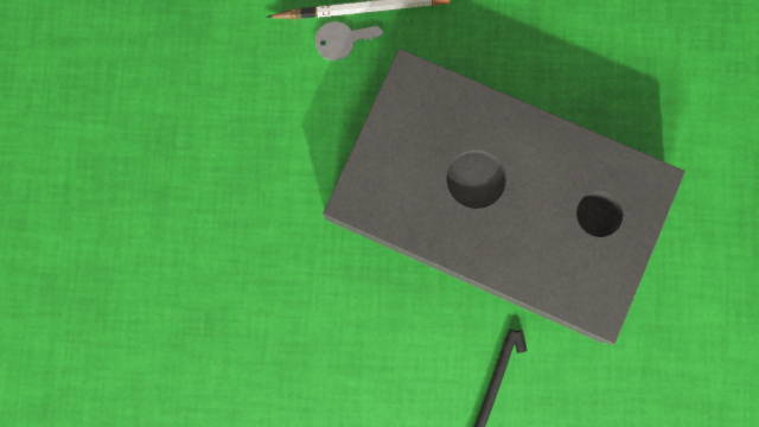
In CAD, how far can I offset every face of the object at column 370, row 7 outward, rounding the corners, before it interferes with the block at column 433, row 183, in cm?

3.7cm.

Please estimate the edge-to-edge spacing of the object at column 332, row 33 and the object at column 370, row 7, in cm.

0.4cm.

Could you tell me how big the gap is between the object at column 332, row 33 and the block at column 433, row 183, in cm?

2.3cm.

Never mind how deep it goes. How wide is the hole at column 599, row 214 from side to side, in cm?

2.7cm.

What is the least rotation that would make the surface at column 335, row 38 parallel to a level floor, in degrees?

0 degrees.

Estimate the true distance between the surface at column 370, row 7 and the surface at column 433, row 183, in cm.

13.0cm.

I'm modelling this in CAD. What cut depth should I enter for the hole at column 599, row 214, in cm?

1.9cm.

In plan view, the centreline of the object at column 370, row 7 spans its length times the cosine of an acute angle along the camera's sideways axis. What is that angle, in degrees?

6 degrees.

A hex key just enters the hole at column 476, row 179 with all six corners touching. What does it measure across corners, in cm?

3.6cm.

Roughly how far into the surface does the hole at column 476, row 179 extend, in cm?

0.8cm.

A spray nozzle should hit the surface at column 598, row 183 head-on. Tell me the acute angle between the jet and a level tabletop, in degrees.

90 degrees.

